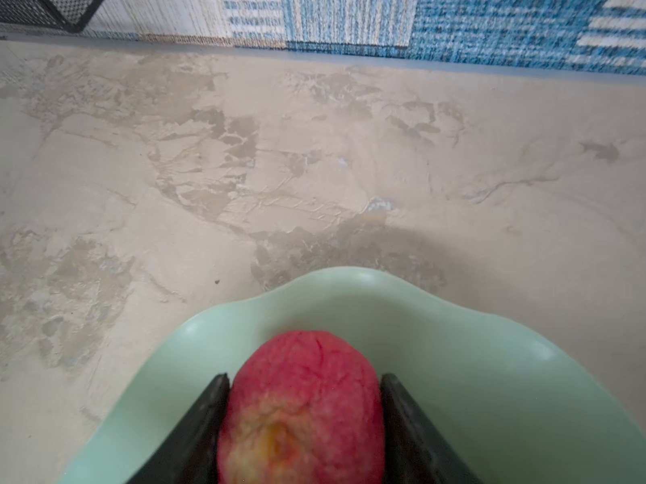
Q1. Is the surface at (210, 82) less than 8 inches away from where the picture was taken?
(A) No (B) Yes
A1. A

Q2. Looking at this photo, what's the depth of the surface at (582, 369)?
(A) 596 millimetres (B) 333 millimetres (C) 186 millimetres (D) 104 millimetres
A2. D

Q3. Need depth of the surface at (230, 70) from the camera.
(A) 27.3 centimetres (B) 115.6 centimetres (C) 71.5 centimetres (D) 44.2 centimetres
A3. A

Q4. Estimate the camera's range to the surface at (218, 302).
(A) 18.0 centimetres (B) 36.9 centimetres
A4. A

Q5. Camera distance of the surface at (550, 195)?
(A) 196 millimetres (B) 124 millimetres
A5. A

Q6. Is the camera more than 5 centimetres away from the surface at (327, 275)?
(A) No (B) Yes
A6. B

